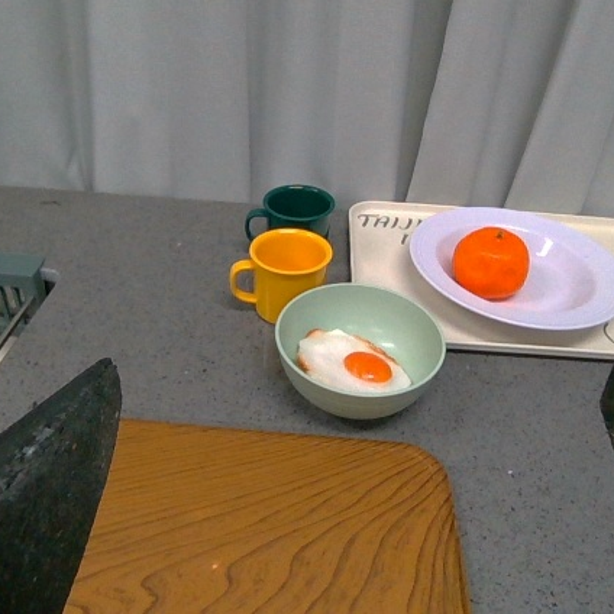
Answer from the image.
<question>Find the depth of the wooden board at (219,519). [mm] Tell me briefly.</question>
<answer>Somewhere near 361 mm.</answer>
<question>how much up/down does the arm need to go, in the gripper's frame, to face the wooden board at (219,519) straight on
[mm] Tell me briefly.</question>
<answer>246 mm down.</answer>
<question>From the wrist camera view, is the wooden board at (219,519) on the gripper's left side? True or false?</question>
<answer>True</answer>
